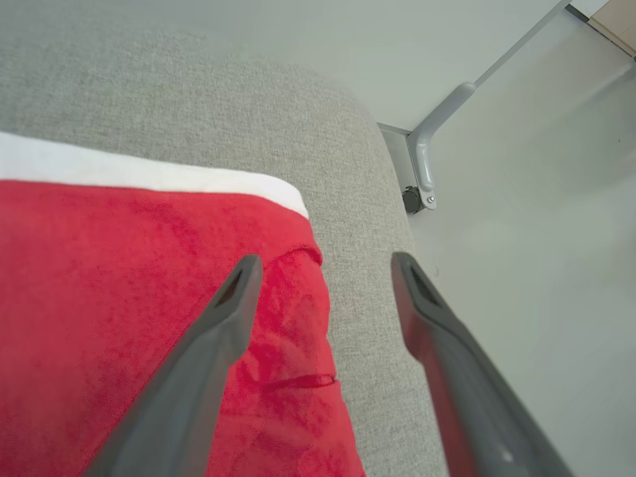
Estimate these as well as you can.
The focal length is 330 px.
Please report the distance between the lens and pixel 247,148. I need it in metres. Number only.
0.218

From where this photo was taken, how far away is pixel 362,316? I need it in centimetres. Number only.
21.1

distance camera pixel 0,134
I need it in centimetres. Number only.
14.4

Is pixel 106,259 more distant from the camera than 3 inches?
Yes

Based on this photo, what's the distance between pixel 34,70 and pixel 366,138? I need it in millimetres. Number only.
241

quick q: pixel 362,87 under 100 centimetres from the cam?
Yes

